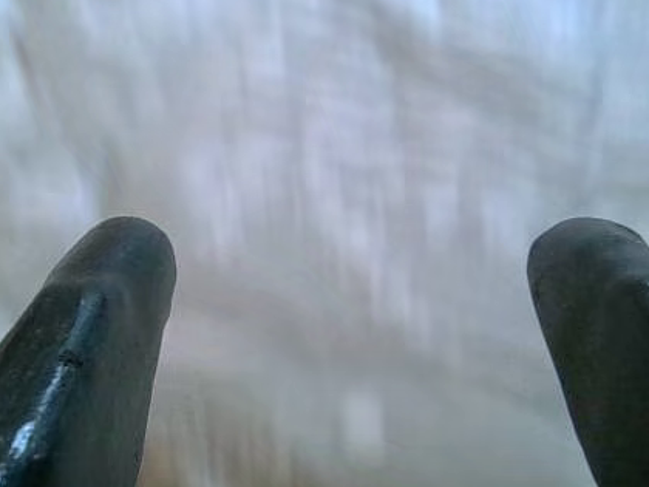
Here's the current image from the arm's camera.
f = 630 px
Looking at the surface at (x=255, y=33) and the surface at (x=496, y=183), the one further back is the surface at (x=255, y=33).
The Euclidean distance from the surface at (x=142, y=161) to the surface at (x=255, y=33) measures 0.14 m.
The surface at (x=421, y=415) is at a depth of 0.31 m.
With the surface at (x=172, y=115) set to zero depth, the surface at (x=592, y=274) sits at -0.32 m.
